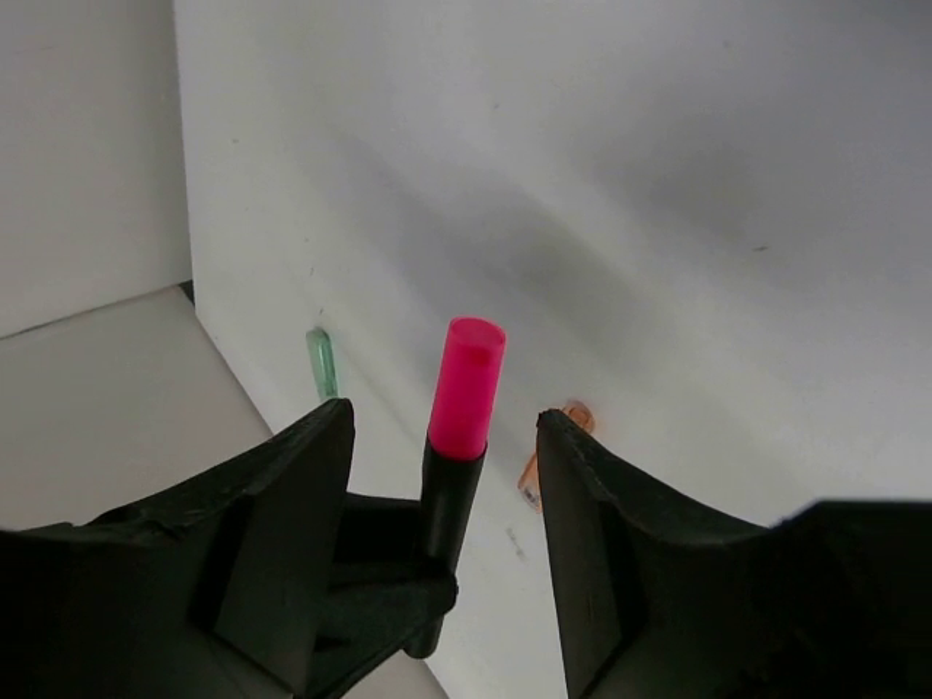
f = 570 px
how long is the pink marker near 474,353
Answer:
71 millimetres
Grasp planning: width of the pink marker near 474,353?
Answer:
16 millimetres
